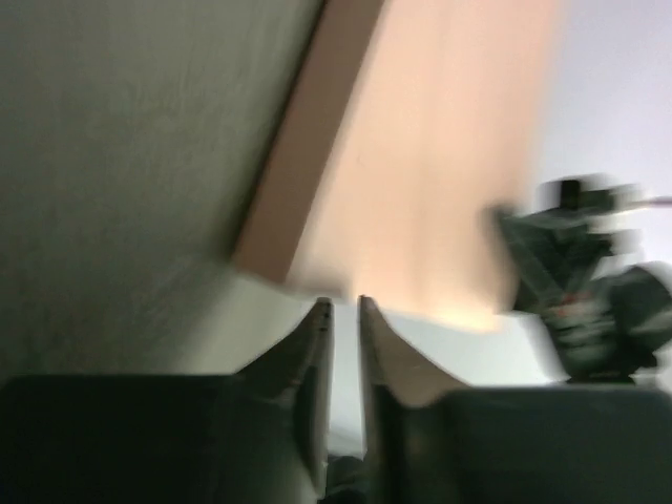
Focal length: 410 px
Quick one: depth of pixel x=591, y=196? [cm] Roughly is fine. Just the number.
36
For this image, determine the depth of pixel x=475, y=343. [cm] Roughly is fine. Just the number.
67
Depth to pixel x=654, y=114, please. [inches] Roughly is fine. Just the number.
21
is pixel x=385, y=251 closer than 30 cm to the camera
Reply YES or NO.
YES.
